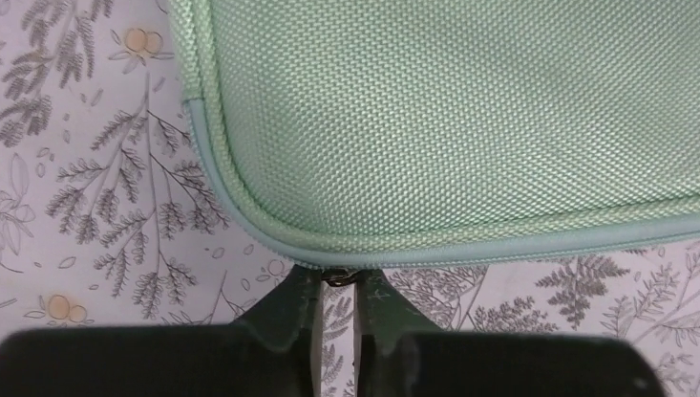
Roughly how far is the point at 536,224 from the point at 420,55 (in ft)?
0.171

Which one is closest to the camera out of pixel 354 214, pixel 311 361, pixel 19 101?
pixel 311 361

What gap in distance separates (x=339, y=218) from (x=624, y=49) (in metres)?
0.085

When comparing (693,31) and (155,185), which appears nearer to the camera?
(693,31)

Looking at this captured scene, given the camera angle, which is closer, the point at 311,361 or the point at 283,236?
the point at 311,361

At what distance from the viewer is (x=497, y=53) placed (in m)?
0.099

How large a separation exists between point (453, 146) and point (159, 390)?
86 millimetres

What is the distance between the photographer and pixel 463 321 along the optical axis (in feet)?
0.690

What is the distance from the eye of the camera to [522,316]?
21.1 cm

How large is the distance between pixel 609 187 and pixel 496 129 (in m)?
0.035

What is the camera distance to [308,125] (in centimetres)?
9.9

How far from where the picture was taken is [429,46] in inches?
3.85

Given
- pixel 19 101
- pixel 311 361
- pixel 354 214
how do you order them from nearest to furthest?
1. pixel 311 361
2. pixel 354 214
3. pixel 19 101

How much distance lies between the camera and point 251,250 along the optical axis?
203 millimetres

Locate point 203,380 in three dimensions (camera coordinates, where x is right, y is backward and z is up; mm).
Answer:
(-12, -33, -15)

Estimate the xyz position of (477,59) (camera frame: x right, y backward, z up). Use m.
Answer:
(0.031, -0.099, 0.033)

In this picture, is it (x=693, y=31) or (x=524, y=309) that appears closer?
(x=693, y=31)

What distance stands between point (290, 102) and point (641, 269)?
0.205m

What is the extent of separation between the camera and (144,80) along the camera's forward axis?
0.630 feet

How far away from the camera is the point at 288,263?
8.04 inches

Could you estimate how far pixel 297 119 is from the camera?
0.100 meters

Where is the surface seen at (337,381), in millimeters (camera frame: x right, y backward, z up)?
(-7, -213, -96)

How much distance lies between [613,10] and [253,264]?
172 mm
